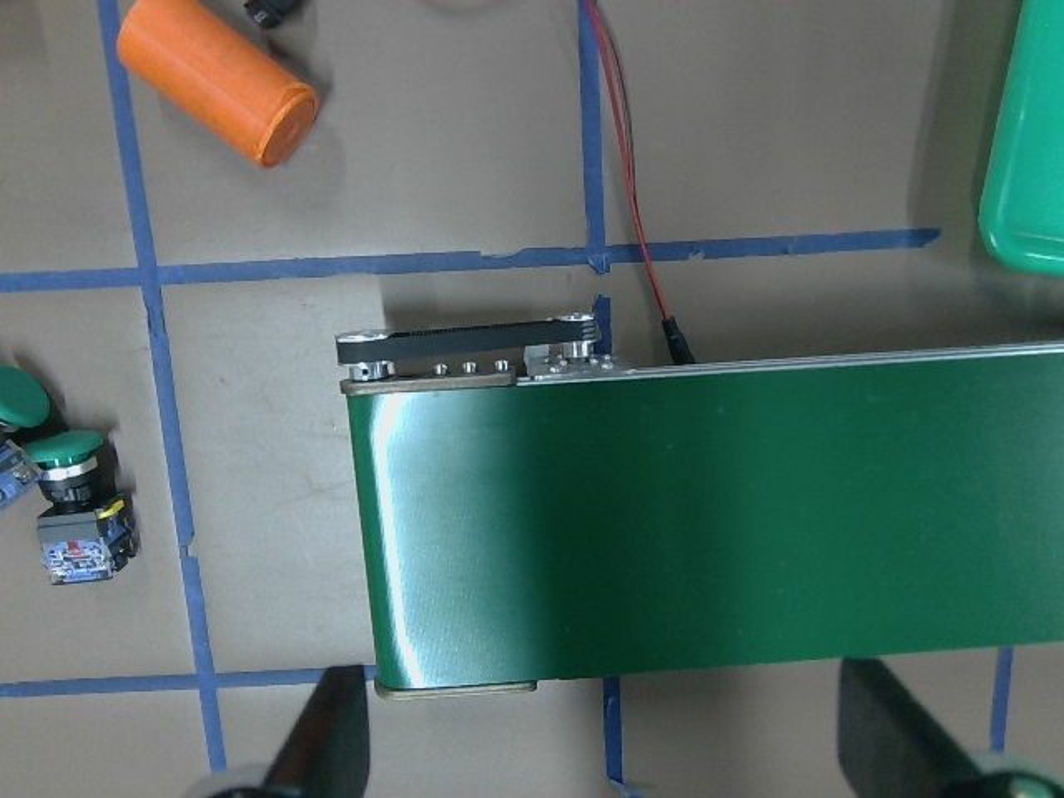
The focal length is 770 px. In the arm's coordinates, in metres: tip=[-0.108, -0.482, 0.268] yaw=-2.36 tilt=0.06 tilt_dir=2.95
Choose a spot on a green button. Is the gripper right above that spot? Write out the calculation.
Green button: pixel (24, 399)
Going straight down, the gripper lands at: (552, 458)
Gap right in the picture ~ -0.272 m
Gap up in the picture ~ 0.024 m
Picture right, in the arm's axes = (cos(yaw), sin(yaw)) = (cos(-2.36), sin(-2.36)) = (-0.710, -0.704)
Picture up, in the arm's axes = (-sin(yaw), cos(yaw)) = (0.704, -0.710)
Move = gap right * picture right + gap up * picture up = -0.272 * (-0.710, -0.704) + 0.024 * (0.704, -0.710) = (0.210, 0.174) m
Goal = tip + move = (-0.108, -0.482) + (0.210, 0.174) = (0.102, -0.308) m
Length of the move = sqrt(0.210**2 + 0.174**2) = 0.273 m
Lined up (within 0.02 m)? 0.273 >= 0.02, so no
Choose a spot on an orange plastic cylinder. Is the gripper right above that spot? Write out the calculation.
Orange plastic cylinder: pixel (197, 62)
Going straight down, the gripper lands at: (552, 458)
Gap right in the picture ~ -0.158 m
Gap up in the picture ~ 0.182 m
Picture right, in the arm's axes = (cos(yaw), sin(yaw)) = (cos(-2.36), sin(-2.36)) = (-0.710, -0.704)
Picture up, in the arm's axes = (-sin(yaw), cos(yaw)) = (0.704, -0.710)
Move = gap right * picture right + gap up * picture up = -0.158 * (-0.710, -0.704) + 0.182 * (0.704, -0.710) = (0.240, -0.018) m
Goal = tip + move = (-0.108, -0.482) + (0.240, -0.018) = (0.132, -0.500) m
Length of the move = sqrt(0.240**2 + (-0.018)**2) = 0.241 m
Lined up (within 0.02 m)? 0.241 >= 0.02, so no
